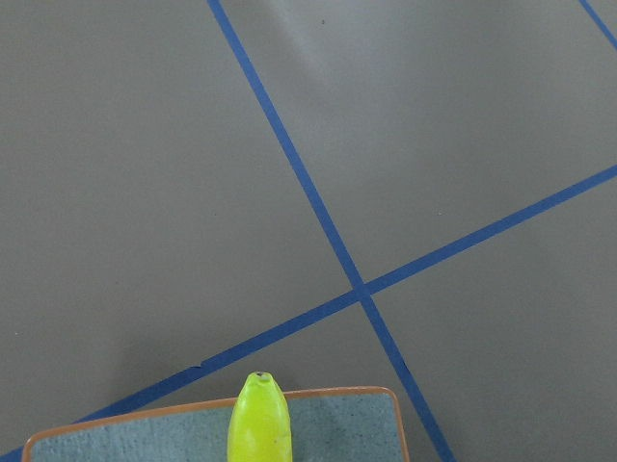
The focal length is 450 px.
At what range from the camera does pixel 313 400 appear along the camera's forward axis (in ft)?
0.877

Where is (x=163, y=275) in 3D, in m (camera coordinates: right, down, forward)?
(-0.108, 0.032, 0.334)

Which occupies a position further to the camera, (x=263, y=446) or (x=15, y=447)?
(x=15, y=447)

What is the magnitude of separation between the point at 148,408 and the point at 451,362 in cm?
22.6

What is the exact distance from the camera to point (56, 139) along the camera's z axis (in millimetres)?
352

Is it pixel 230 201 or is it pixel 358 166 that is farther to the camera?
pixel 358 166

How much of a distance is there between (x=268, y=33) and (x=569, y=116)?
1.013ft

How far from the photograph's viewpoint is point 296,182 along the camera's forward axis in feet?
1.232

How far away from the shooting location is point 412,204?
0.387 m

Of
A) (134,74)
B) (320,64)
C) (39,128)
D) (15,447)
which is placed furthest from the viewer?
(320,64)

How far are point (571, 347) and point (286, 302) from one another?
0.240m

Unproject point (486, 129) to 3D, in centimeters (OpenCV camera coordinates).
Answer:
(16.9, -9.9, 42.6)

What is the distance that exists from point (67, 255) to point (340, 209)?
211 mm

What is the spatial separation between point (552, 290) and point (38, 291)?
0.408 meters

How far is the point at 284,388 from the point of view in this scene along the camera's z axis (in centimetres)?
32.4

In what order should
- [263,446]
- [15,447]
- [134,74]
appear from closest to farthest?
[263,446], [15,447], [134,74]

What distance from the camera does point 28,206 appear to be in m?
0.333

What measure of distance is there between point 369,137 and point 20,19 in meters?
0.316

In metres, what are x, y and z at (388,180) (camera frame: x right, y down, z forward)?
(0.069, -0.046, 0.391)

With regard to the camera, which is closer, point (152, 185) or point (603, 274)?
point (152, 185)

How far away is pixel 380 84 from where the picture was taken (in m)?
0.421

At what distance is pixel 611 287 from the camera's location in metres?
0.395

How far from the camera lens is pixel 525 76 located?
1.494 ft
